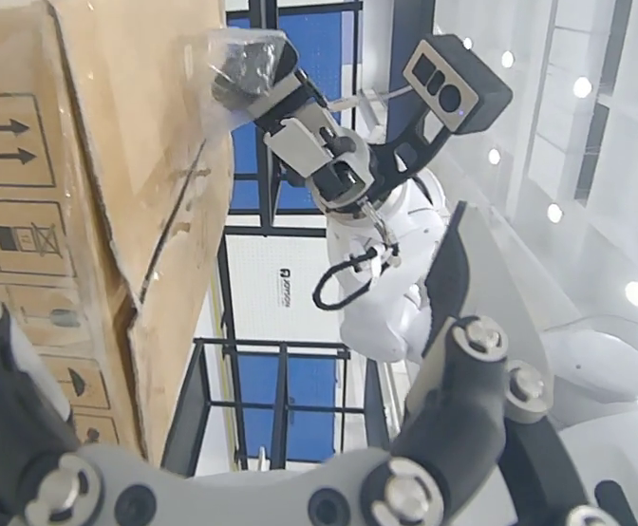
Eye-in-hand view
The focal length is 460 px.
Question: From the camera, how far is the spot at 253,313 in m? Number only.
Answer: 3.84

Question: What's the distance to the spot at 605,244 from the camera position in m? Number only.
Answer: 5.03

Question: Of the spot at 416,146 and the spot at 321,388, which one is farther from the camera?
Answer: spot at 321,388

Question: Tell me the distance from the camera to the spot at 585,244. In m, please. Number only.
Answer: 5.22

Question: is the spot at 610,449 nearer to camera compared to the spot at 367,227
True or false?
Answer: false

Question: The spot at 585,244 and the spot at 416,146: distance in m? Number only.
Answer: 5.56

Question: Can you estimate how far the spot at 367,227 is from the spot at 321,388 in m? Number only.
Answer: 3.64

